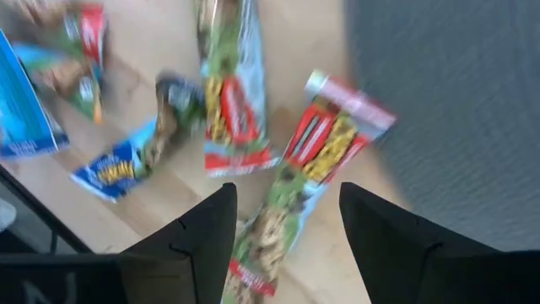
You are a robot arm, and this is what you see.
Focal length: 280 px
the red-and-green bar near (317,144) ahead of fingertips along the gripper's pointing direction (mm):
28
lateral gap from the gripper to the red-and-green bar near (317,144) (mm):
right by 13
